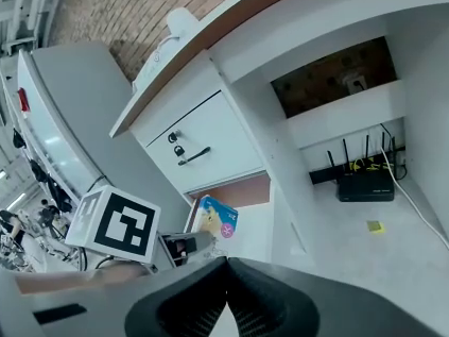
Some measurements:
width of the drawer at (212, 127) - 18.2 centimeters
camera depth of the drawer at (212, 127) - 33.9 centimeters
